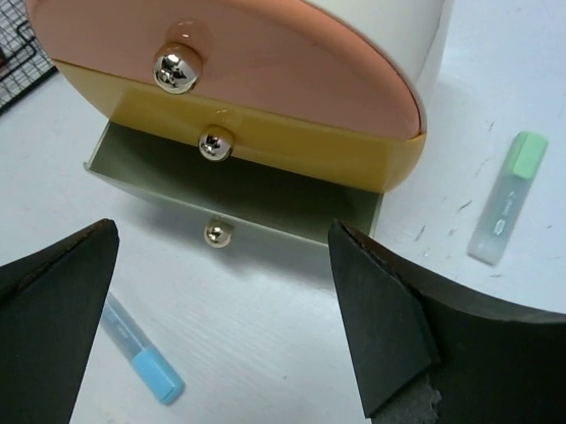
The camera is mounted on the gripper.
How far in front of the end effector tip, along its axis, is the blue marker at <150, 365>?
1.0 centimeters
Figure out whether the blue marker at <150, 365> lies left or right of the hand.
left
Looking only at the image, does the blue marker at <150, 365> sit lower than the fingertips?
yes
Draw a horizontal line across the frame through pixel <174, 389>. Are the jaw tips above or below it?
above
